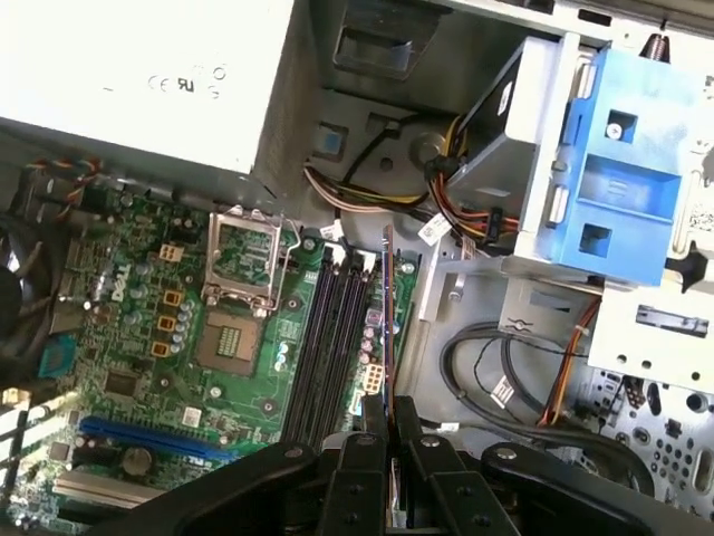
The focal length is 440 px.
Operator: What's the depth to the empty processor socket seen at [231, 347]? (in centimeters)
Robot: 31.2 centimeters, roughly.
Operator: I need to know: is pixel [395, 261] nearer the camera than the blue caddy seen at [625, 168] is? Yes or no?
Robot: No.
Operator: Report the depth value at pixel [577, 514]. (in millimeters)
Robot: I'd say 90 millimeters.
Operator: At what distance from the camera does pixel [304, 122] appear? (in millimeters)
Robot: Maybe 261 millimeters.
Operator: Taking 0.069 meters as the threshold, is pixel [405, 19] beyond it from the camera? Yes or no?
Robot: Yes.
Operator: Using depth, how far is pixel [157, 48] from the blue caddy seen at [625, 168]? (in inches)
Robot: ~7.3 inches
